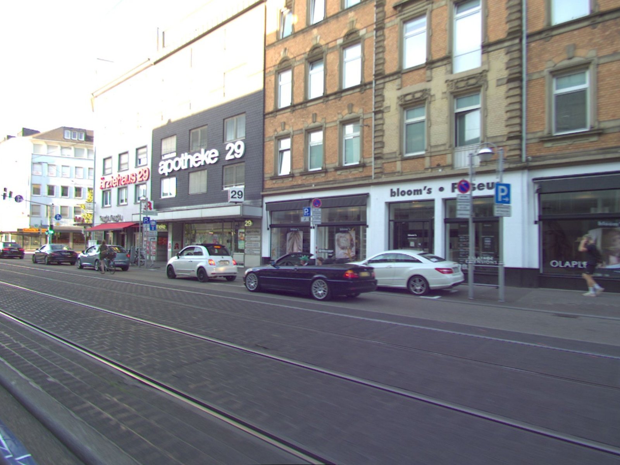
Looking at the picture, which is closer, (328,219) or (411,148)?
(411,148)

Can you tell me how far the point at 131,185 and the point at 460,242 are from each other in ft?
89.7

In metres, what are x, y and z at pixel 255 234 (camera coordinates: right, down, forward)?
(-3.27, 0.12, 23.07)

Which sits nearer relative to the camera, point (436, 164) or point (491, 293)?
point (491, 293)

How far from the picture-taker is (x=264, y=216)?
22713mm

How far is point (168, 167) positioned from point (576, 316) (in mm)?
27298

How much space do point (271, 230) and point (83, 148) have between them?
170 feet

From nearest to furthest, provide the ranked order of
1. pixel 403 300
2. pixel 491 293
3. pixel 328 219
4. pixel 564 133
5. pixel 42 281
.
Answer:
pixel 403 300 < pixel 491 293 < pixel 564 133 < pixel 42 281 < pixel 328 219

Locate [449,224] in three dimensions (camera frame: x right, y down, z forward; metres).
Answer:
(5.85, -0.34, 16.48)

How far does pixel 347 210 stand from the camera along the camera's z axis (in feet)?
65.2

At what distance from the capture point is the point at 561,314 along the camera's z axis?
953 centimetres

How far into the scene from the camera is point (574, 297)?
11.6 metres

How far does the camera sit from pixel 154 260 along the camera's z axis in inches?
1200

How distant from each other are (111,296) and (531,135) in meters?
14.8

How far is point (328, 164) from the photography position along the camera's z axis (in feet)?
65.0

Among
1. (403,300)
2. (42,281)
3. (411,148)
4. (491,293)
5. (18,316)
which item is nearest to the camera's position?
(18,316)

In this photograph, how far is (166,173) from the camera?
29.4 metres

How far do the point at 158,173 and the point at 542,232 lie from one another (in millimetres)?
26201

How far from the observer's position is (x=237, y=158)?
24.0 m

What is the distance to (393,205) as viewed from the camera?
18.1 metres

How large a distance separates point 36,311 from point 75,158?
204 ft

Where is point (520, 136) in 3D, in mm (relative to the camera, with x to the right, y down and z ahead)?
(7579, -3370, 14147)

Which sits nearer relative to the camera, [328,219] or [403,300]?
[403,300]
